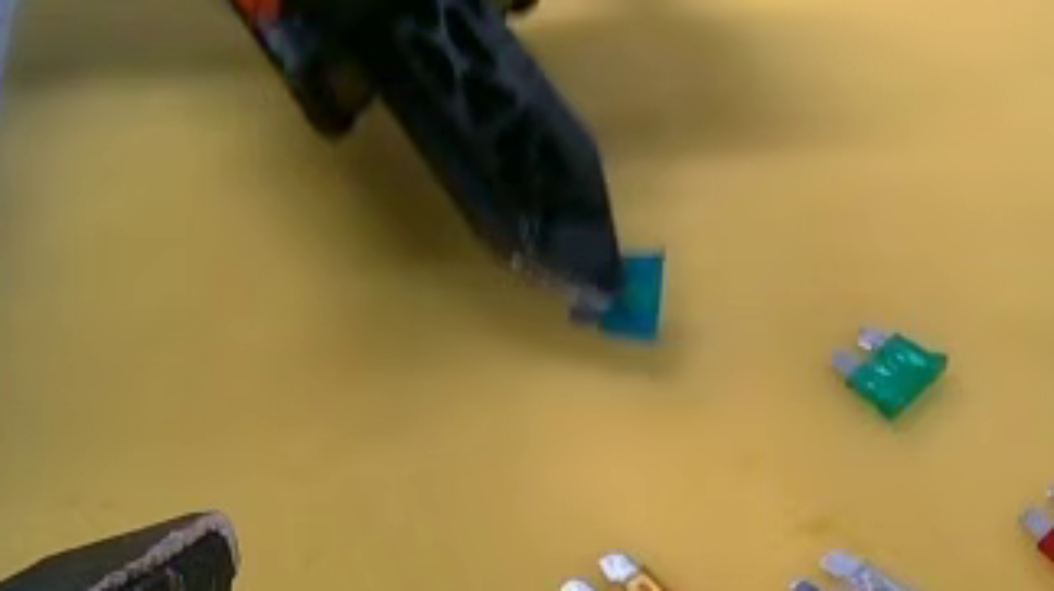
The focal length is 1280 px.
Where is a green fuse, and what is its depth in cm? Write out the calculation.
Location: (895, 370)
Opposite edges: (858, 333), (918, 393)
Apparent size = √((918 − 858)² + (393 − 333)²) = 85 px
Actual size ≈ 1.8 cm
Distance from the camera = focal length × actual size ÷ apparent size = 1280 × 1.8 ÷ 85 = 27.1 cm
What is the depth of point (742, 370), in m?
0.270
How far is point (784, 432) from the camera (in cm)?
26.1
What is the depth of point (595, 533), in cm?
24.6
